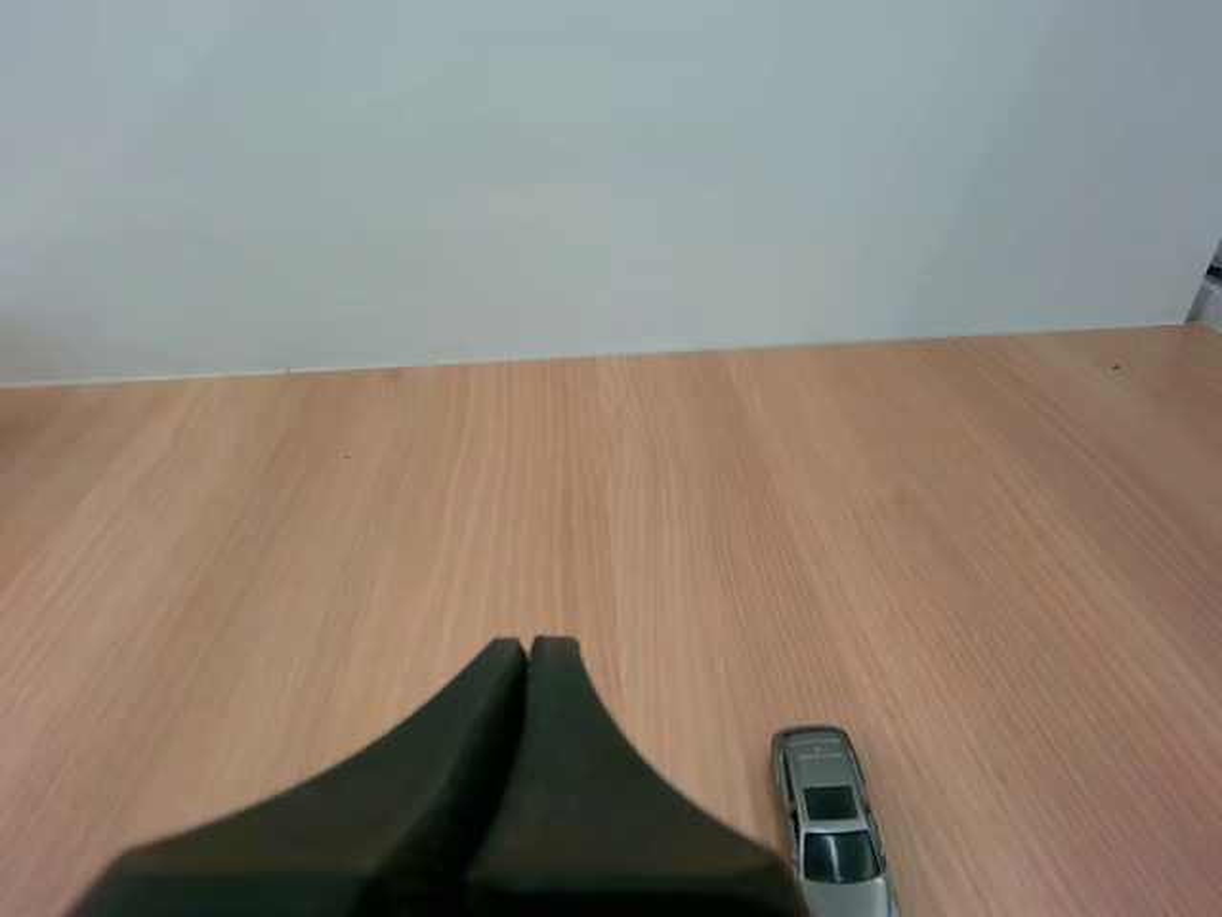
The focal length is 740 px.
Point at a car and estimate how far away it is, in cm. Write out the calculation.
Location: (842, 874)
Edges: (787, 837), (871, 814)
Span in pixels = √((871 - 787)² + (837 - 814)²) = 87 px
Physical span ≈ 2.4 cm
Depth = focal length × physical span / span in pixels = 740 × 2.4 / 87 = 20.4 cm
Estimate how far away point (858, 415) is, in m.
0.418
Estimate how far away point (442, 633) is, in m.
0.294
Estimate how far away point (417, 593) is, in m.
0.312
